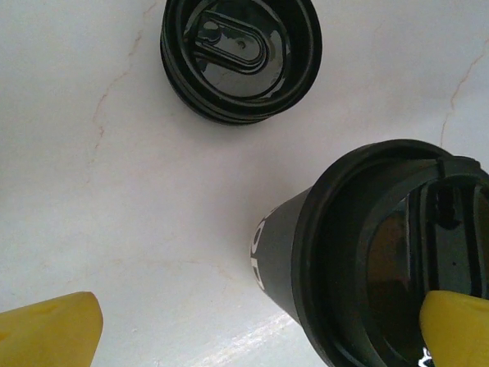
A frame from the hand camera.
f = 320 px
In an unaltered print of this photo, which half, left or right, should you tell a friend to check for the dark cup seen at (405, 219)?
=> right
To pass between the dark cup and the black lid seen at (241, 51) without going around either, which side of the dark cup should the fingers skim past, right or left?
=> left
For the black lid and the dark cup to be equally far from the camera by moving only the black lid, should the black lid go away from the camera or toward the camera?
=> toward the camera
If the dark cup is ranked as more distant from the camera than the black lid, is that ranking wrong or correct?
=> wrong
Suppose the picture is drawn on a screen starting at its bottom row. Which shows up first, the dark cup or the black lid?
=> the dark cup
